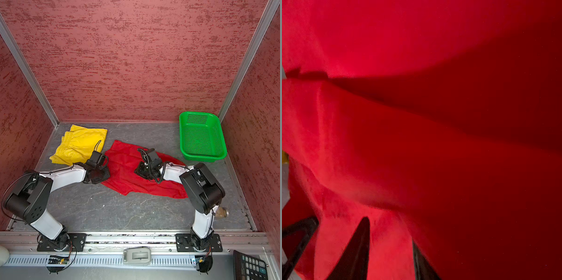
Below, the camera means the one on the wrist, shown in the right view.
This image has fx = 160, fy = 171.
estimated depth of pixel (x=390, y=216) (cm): 11.5
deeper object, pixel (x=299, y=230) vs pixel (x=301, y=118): pixel (x=299, y=230)
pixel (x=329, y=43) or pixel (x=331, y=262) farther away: pixel (x=331, y=262)
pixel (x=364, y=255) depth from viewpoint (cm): 8.0
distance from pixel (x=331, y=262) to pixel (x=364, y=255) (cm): 14.0
